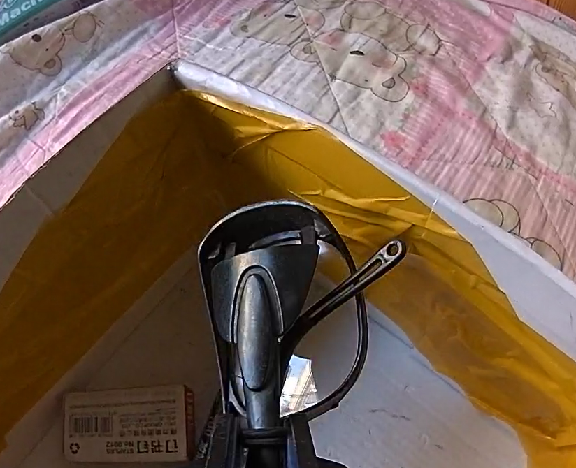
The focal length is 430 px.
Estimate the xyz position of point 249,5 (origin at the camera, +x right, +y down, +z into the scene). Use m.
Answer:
(-0.034, -0.236, 0.394)

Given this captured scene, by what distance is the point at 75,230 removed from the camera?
15.9cm

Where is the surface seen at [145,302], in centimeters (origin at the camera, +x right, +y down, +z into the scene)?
(-7.8, 3.6, 22.3)

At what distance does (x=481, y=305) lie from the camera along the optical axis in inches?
5.33

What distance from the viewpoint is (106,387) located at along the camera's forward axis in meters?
0.208

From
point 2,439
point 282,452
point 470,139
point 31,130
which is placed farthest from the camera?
point 31,130

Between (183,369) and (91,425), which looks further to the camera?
(183,369)

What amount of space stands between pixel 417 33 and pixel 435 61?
46 millimetres

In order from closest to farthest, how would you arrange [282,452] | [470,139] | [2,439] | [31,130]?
[282,452]
[2,439]
[470,139]
[31,130]

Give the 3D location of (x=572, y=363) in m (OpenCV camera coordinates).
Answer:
(0.095, 0.037, 0.114)

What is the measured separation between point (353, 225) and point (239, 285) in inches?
2.07

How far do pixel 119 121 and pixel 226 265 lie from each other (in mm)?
71

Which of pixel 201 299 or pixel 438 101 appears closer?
pixel 201 299

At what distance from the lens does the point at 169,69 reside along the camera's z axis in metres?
0.154

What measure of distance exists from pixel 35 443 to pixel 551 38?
0.552 meters

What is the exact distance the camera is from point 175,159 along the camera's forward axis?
0.183 meters

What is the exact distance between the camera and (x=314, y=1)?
0.391 meters

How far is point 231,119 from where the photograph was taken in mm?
155

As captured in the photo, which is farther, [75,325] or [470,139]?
[470,139]

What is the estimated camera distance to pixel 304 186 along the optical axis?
16.0cm

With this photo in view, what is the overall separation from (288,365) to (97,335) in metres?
0.132

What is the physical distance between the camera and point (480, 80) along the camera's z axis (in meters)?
0.319

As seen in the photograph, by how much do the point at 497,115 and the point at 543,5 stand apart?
0.216 meters
